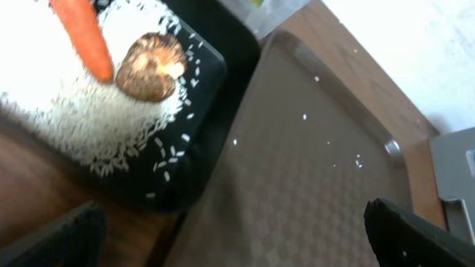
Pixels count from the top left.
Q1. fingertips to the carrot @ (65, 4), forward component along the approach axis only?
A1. About 11.9 centimetres along the axis.

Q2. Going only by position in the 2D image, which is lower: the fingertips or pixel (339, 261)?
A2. Pixel (339, 261) is lower in the 2D image.

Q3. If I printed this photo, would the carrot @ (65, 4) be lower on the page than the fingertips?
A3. No.

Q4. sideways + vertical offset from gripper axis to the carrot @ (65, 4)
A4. It's 10.9 centimetres to the left and 6.0 centimetres up in the gripper's frame.

